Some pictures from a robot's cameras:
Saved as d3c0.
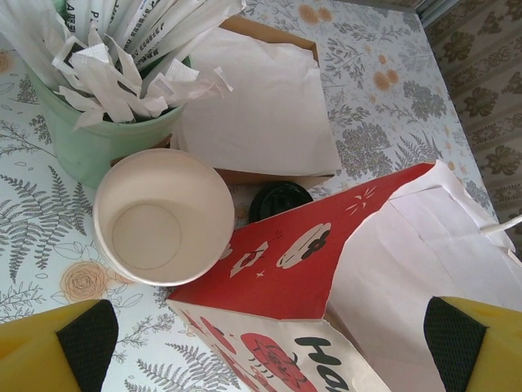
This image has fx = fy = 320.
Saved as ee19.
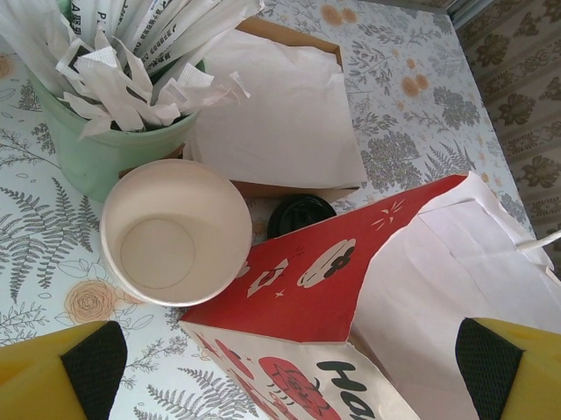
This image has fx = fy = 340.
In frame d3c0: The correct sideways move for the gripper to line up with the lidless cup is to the left.
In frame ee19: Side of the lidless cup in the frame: left.
